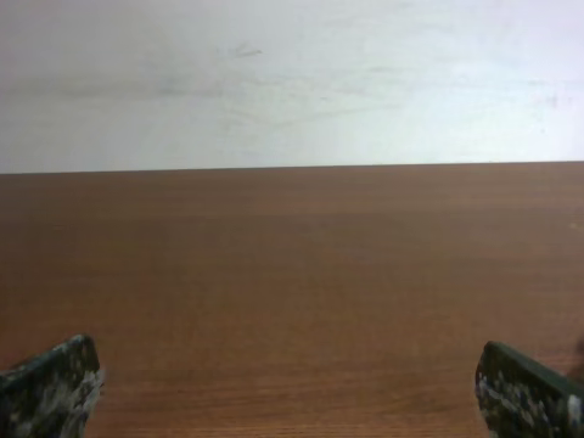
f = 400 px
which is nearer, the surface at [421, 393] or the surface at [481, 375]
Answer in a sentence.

The surface at [481, 375] is closer to the camera.

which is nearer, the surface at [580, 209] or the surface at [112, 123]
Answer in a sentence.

The surface at [580, 209] is closer to the camera.

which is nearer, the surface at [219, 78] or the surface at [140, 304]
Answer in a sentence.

The surface at [140, 304] is closer to the camera.

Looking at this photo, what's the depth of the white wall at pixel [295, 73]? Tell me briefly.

Estimated at 55.8cm.

